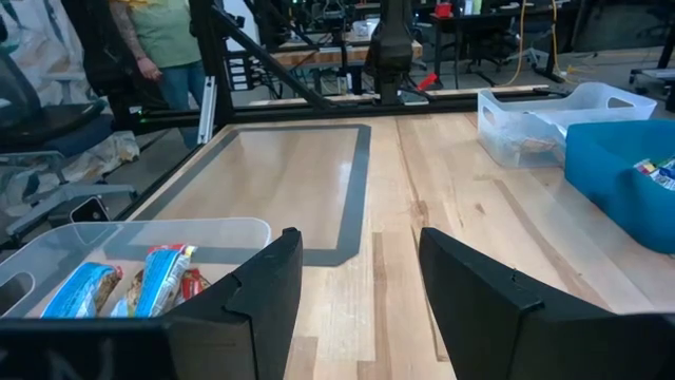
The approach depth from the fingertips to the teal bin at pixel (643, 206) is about 0.20 m.
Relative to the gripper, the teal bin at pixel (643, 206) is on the right.
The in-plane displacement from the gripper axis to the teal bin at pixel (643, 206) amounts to 0.28 m to the right and 0.07 m down.
